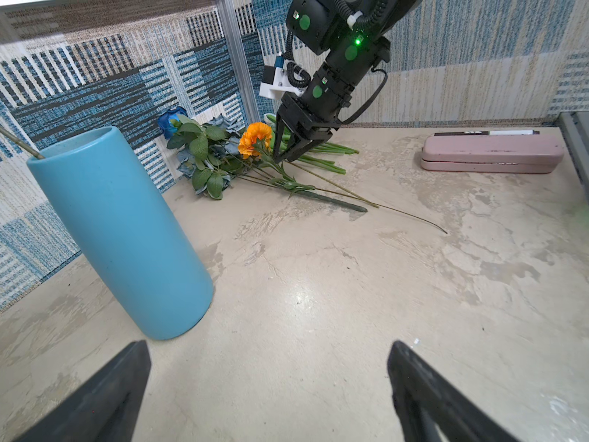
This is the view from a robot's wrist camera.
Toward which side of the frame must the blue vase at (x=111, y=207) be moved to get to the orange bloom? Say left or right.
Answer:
right
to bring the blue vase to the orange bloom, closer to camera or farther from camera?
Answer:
farther
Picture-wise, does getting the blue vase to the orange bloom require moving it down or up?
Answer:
up
